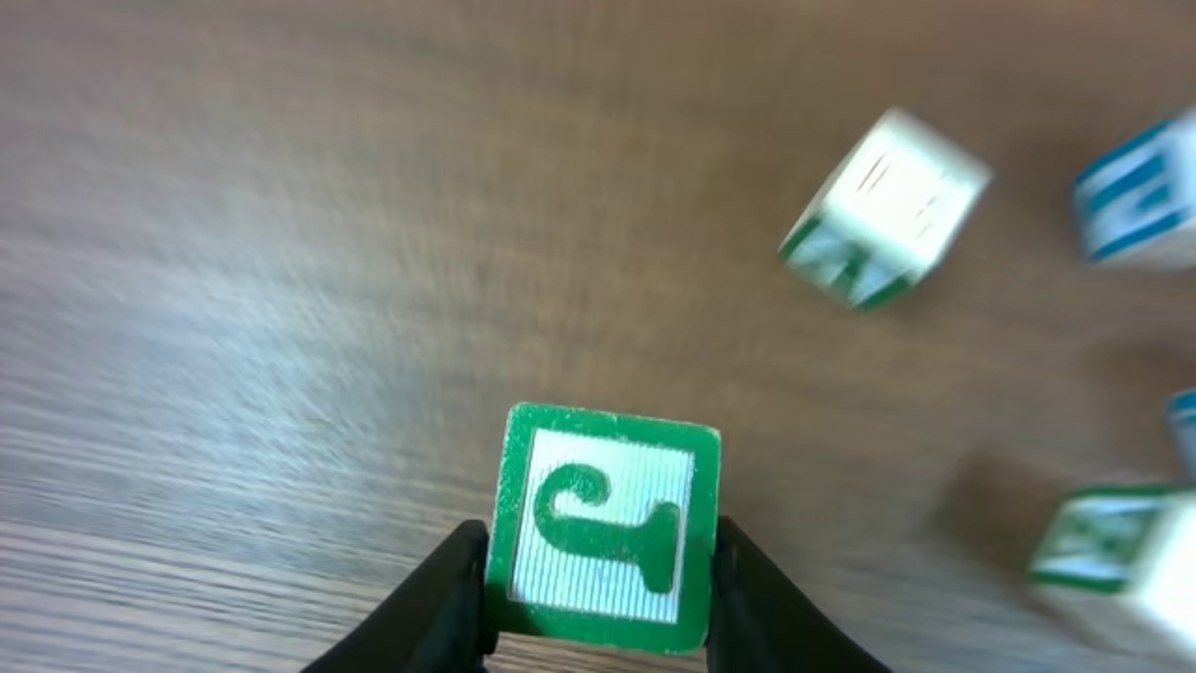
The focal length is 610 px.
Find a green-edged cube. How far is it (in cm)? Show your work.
Pixel: (608, 475)
Edge pixels: (495, 514), (712, 543)
Span in pixels = √((712 - 495)² + (543 - 514)²) = 219 px
True span ≈ 3.2 cm
Distance = focal length × true span / span in pixels = 610 × 3.2 / 219 = 8.9 cm
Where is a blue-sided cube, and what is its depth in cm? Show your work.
Pixel: (1135, 187)
Edge pixels: (1135, 139), (1135, 266)
Span in pixels = 266 - 139 = 127 px
True span ≈ 3.6 cm
Distance = focal length × true span / span in pixels = 610 × 3.6 / 127 = 17.3 cm
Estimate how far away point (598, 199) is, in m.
0.173
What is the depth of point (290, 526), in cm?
14.6
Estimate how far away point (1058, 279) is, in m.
0.178
